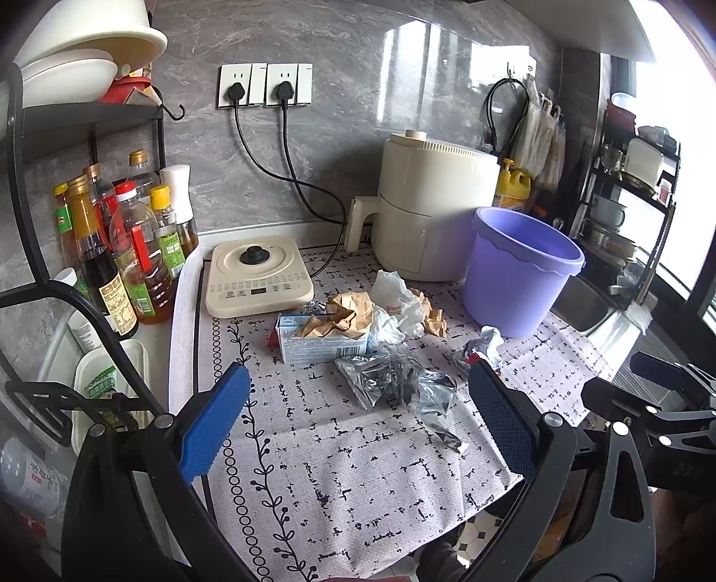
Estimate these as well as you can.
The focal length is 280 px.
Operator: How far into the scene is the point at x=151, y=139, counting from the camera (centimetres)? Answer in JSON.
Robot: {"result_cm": 34.8}
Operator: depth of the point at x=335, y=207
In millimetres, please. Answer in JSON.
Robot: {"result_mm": 595}
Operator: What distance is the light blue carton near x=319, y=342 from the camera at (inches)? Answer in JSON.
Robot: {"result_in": 12.4}
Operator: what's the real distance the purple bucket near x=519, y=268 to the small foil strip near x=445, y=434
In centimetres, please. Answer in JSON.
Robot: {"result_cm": 22.9}
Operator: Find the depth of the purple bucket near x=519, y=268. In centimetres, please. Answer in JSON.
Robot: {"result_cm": 32.1}
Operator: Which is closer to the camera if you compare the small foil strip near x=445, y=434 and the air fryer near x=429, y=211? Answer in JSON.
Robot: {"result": "small foil strip"}
